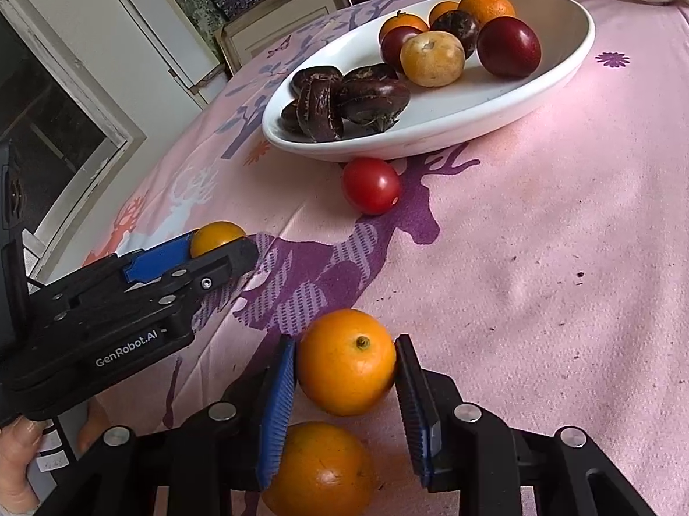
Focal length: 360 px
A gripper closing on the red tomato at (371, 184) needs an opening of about 29 mm.
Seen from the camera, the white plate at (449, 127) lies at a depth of 145 mm.
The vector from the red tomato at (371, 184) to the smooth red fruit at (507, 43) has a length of 122 mm.
